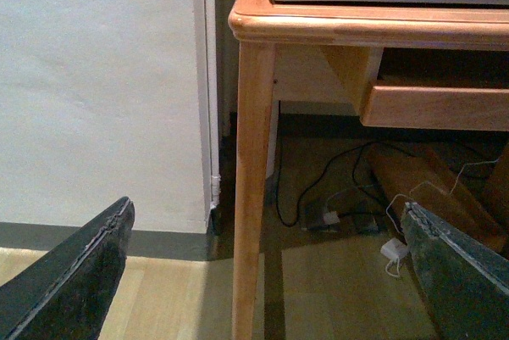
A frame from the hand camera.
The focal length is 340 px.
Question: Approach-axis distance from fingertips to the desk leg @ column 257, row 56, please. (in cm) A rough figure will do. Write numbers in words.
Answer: twenty-seven centimetres

